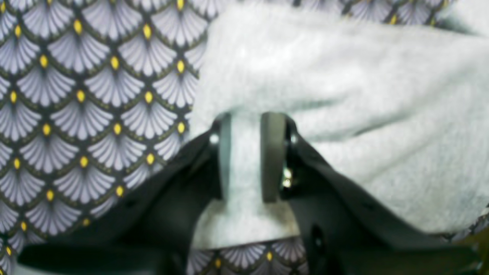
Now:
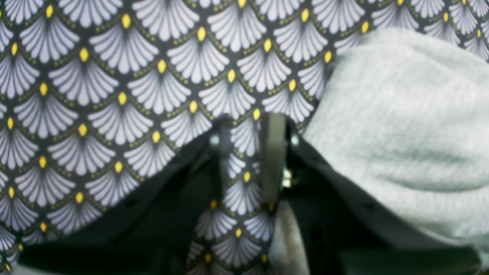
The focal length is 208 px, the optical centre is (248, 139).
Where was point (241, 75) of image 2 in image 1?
[120, 62]
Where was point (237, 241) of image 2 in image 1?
hidden
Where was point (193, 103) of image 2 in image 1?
[77, 94]
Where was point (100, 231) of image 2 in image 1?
on the gripper
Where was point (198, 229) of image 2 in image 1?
hidden
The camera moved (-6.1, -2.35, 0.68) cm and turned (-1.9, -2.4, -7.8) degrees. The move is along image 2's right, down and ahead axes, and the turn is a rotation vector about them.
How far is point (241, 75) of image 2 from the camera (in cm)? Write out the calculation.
Same point in image 1: (120, 62)
Lens distortion: small
Corrected for the turn = (120, 62) rotated by (1.9, 2.4, 7.8) degrees = (142, 40)
Parallax in x = 142 - 241 = -99 px
Pixels from centre = 142 - 248 = -106 px
Depth = (focal length * move right - pixels from centre * move ahead) / parallax = (208 * (-6.1) - (-106) * 0.68) / (-99) = (-1268.8 - (-72.08)) / (-99) = -1196.72 / (-99) = 12.1 cm
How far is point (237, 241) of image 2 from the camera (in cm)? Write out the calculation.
Same point in image 1: hidden, so can't triangulate
Depth by eye ≈ 13.8 cm
